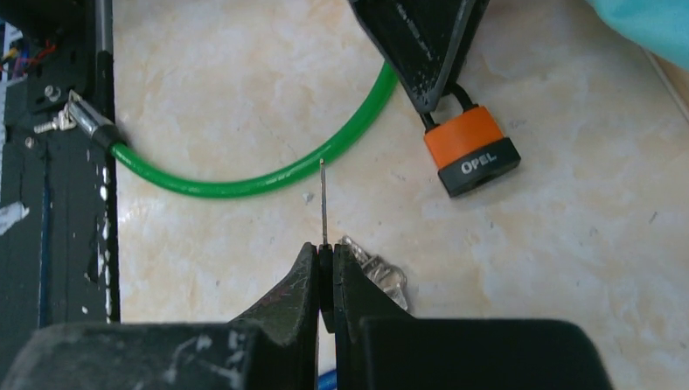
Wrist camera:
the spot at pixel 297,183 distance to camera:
27.2 centimeters
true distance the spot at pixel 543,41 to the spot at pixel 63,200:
39.7 centimeters
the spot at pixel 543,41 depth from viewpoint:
25.1 centimeters
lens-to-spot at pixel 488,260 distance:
22.7 centimeters
